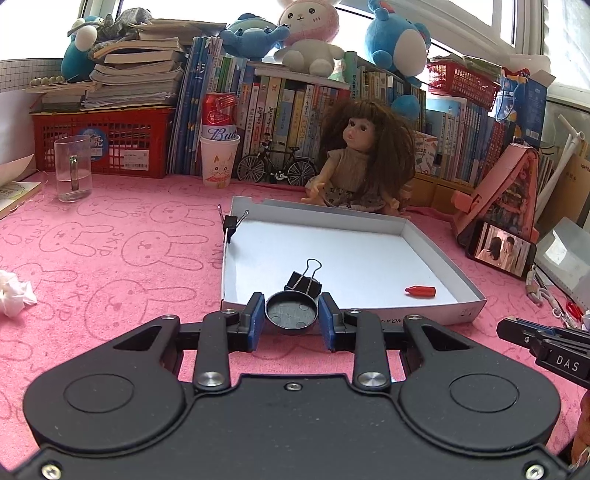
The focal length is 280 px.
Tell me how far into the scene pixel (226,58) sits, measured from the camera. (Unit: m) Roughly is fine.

Roughly 0.47 m.

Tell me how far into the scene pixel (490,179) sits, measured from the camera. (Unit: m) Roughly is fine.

Roughly 0.47 m.

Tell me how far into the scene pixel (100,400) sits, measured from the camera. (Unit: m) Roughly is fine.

Roughly 0.04 m.

